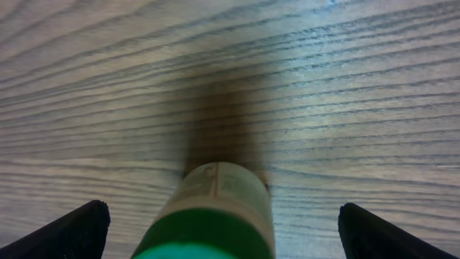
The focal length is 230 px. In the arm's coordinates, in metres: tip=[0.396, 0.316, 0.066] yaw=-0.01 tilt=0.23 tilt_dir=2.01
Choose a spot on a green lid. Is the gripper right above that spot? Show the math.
Green lid: pixel (197, 233)
Where the gripper would land: (227, 214)
Error right in the image ≈ -0.010 m
Error up in the image ≈ -0.003 m
Image right, in the arm's axes = (cos(yaw), sin(yaw)) = (cos(-0.01), sin(-0.01)) = (1.000, -0.010)
Image up, in the arm's axes = (-sin(yaw), cos(yaw)) = (0.010, 1.000)
Move = error right × image right + error up × image up = -0.010 × (1.000, -0.010) + (-0.003) × (0.010, 1.000) = (-0.010, -0.003) m
Target = tip + move = (0.396, 0.316) + (-0.010, -0.003) = (0.386, 0.313) m
Length of the move = √((-0.010)² + (-0.003)²) = 0.010 m
Lined up (within 0.02 m)? 0.010 < 0.02, so yes
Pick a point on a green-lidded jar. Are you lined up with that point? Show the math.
Green-lidded jar: pixel (213, 224)
Where the gripper would land: (227, 214)
Error right in the image ≈ -0.006 m
Error up in the image ≈ -0.003 m
Image right, in the arm's axes = (cos(yaw), sin(yaw)) = (cos(-0.01), sin(-0.01)) = (1.000, -0.010)
Image up, in the arm's axes = (-sin(yaw), cos(yaw)) = (0.010, 1.000)
Move = error right × image right + error up × image up = -0.006 × (1.000, -0.010) + (-0.003) × (0.010, 1.000) = (-0.006, -0.003) m
Target = tip + move = (0.396, 0.316) + (-0.006, -0.003) = (0.390, 0.313) m
Length of the move = √((-0.006)² + (-0.003)²) = 0.007 m
Lined up (within 0.02 m)? 0.007 < 0.02, so yes
